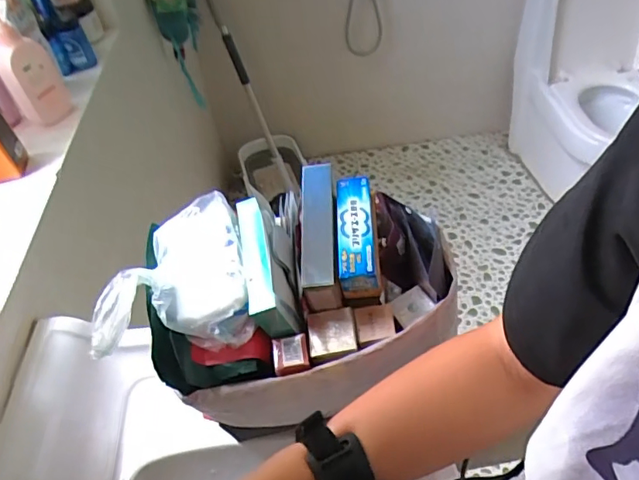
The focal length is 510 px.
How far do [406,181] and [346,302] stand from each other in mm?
1745

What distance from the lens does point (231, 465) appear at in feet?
1.940

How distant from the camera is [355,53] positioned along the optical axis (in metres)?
1.999

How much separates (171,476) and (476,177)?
1.782 meters

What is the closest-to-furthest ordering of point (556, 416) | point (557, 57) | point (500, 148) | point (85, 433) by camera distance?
point (556, 416) < point (85, 433) < point (557, 57) < point (500, 148)

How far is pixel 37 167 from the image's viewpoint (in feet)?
2.547

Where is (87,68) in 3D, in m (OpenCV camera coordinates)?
(-0.446, -0.330, 0.985)

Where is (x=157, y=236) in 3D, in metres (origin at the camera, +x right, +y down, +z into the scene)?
(-0.148, -0.003, 0.469)

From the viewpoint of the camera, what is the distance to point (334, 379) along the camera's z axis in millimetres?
447

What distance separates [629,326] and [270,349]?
28.3 cm

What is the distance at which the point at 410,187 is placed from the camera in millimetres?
2128

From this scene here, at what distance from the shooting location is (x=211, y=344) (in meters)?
0.436

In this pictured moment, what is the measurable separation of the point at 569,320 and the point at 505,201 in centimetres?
182.6

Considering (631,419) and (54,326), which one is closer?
(631,419)

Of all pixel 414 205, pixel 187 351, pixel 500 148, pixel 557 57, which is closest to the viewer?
pixel 187 351

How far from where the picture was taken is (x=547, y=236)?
32.7 centimetres

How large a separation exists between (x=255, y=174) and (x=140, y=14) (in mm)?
905

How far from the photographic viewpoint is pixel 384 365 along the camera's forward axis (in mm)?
456

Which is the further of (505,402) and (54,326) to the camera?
(54,326)

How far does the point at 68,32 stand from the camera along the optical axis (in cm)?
91.0

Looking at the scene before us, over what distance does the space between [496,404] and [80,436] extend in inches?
18.61

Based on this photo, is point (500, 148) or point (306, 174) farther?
point (500, 148)

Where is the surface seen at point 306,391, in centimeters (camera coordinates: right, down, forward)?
(-1.2, 13.3, 45.1)
